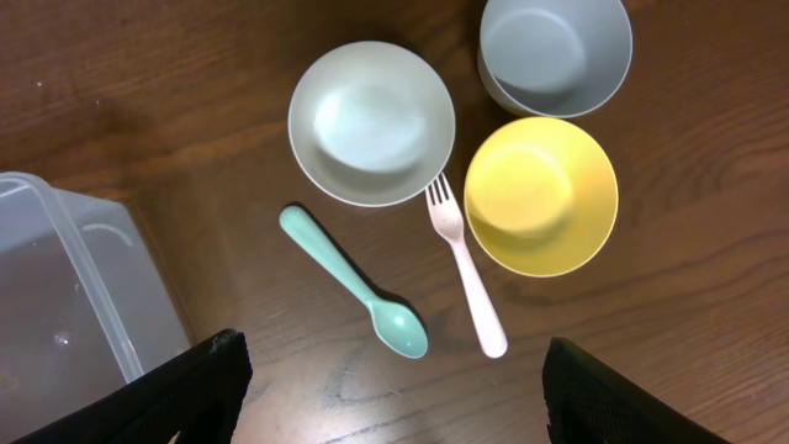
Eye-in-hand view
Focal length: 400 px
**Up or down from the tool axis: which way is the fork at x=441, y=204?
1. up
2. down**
2. down

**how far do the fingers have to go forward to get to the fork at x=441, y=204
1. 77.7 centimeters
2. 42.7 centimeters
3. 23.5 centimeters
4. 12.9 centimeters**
3. 23.5 centimeters

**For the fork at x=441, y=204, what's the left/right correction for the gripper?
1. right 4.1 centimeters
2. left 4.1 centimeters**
1. right 4.1 centimeters

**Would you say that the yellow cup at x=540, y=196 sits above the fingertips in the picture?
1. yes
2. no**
1. yes

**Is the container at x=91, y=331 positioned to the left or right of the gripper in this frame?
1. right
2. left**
2. left

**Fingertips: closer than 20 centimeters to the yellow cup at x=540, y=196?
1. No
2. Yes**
1. No

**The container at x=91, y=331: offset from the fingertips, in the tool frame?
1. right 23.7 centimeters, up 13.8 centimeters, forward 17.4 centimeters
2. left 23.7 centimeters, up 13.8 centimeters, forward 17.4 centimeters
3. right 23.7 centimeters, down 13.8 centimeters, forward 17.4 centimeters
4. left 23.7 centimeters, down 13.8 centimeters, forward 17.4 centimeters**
4. left 23.7 centimeters, down 13.8 centimeters, forward 17.4 centimeters

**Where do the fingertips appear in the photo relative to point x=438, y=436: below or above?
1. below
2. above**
2. above

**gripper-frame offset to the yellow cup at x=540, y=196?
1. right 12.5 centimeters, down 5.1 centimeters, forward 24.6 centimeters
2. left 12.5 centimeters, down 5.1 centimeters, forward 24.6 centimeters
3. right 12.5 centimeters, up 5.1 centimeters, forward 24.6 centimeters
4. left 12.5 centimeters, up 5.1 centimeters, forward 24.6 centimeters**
1. right 12.5 centimeters, down 5.1 centimeters, forward 24.6 centimeters

